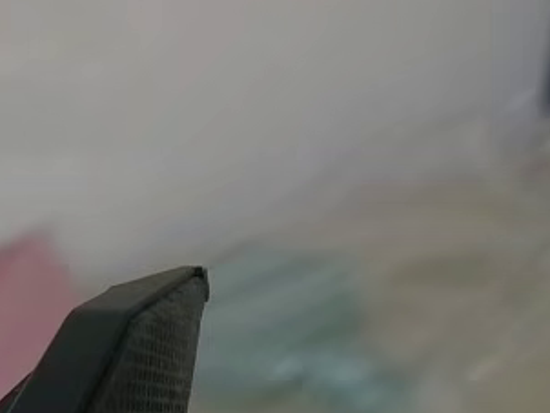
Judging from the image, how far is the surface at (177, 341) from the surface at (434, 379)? 36.4 centimeters
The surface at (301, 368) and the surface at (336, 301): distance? 6.0 centimeters
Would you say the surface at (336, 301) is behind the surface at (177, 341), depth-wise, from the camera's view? yes
